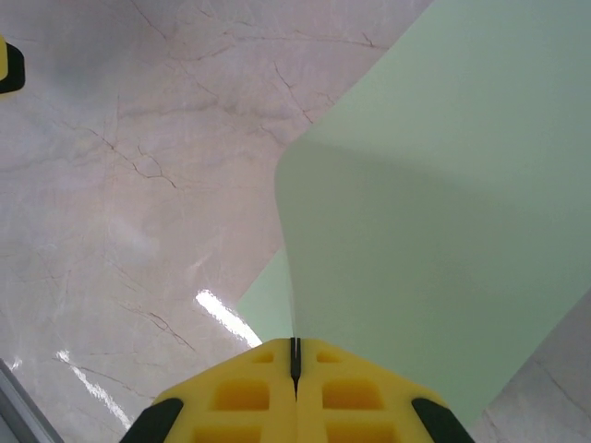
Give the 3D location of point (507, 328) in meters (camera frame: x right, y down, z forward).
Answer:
(0.075, 0.036, 0.124)

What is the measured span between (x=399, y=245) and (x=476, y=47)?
82 mm

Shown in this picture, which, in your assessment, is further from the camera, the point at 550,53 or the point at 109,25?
the point at 109,25

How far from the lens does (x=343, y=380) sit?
0.069 metres

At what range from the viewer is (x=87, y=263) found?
0.673 feet

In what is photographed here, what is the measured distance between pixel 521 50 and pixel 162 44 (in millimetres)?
172

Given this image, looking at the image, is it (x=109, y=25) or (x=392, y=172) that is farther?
(x=109, y=25)

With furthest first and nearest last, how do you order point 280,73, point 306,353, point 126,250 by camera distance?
point 126,250 > point 280,73 > point 306,353

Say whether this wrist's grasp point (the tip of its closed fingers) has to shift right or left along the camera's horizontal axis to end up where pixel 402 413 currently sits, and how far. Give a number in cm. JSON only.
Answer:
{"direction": "right", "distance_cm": 1.6}

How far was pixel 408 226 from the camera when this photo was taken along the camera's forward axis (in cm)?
14.0

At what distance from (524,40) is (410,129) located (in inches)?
1.97

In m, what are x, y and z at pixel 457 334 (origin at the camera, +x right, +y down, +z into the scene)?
(0.060, 0.040, 0.129)

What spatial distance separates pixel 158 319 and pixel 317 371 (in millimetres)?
134

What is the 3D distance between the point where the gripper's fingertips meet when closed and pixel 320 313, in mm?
59

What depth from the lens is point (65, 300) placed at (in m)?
0.209

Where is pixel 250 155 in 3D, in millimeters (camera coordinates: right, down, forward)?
(-19, -32, 172)

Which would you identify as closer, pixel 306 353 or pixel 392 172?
pixel 306 353

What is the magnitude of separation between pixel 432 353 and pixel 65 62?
10.38 inches

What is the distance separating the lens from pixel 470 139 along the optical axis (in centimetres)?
13.5

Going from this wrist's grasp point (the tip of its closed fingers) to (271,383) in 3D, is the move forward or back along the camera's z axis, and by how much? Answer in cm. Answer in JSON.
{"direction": "back", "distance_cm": 2.4}

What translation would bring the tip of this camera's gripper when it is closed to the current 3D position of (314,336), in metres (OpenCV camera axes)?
(0.008, 0.012, 0.057)

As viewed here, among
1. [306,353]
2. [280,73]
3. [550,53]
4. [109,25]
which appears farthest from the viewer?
[109,25]

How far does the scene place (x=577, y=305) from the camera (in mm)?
120

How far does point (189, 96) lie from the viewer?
188 mm

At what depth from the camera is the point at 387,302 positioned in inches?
5.51

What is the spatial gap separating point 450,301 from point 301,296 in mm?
58

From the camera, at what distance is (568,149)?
124 millimetres
